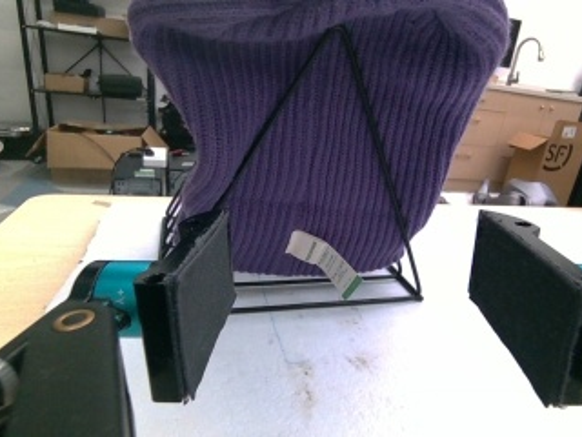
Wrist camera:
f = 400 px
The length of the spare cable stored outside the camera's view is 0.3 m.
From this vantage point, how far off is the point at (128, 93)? Roughly 271.7 cm
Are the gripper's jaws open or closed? Open
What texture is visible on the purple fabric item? The fabric has a ribbed knit texture with vertical ridges.
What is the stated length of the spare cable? 0.3 m
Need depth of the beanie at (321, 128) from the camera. Roughly 23.7 cm
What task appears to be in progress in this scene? The gripper appears to be approaching a knitted item on a wire rack in order to handle it.
